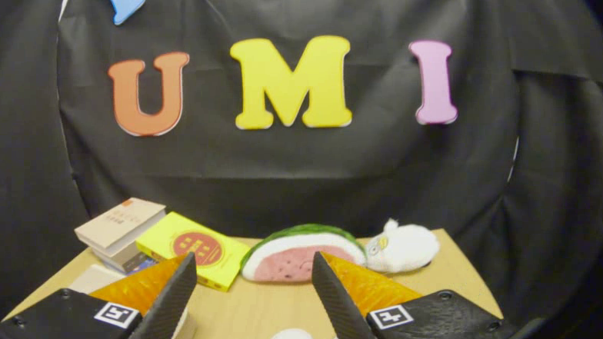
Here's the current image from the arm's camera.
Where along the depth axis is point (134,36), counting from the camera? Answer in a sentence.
The camera is 0.623 m from point (134,36).
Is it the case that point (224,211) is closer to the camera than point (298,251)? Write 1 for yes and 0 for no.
0
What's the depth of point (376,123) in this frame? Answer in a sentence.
The depth is 0.733 m.
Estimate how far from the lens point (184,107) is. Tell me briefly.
Close to 0.715 m.
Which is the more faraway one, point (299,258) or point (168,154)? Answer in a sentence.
It would be point (168,154).
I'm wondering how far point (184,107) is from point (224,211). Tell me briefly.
About 0.423 m, straight-line.
